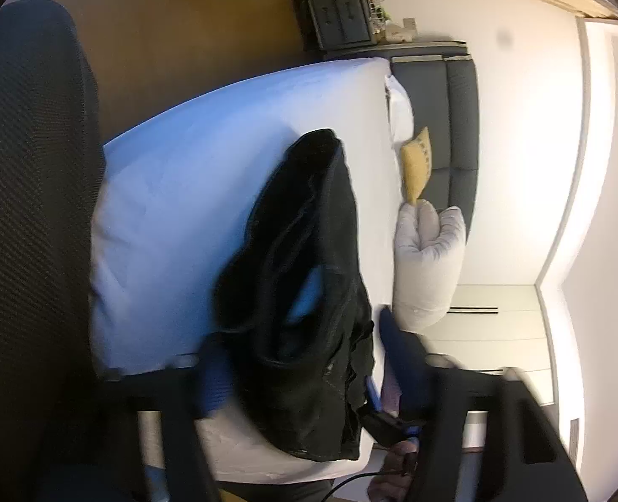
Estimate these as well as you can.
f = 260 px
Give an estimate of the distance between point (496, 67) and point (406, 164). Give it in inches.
Just about 44.7 inches.

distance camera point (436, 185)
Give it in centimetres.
It's roughly 205.7 centimetres from the lens.

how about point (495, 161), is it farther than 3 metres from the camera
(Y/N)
N

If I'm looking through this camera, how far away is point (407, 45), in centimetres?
132.6 centimetres, roughly.

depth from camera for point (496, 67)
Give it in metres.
About 1.162 metres from the camera.

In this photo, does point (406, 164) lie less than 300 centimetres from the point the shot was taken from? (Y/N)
Y

